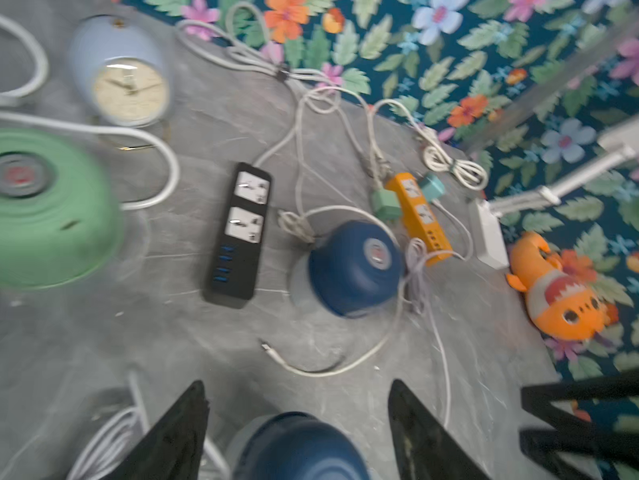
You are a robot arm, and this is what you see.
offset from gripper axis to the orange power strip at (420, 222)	199 millimetres right; 89 millimetres down
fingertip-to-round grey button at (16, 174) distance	182 millimetres
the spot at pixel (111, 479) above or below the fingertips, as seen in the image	below
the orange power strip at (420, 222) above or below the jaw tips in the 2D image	above
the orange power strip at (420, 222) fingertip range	416 millimetres
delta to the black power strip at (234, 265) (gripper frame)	69 millimetres left; 53 millimetres down; 167 millimetres forward
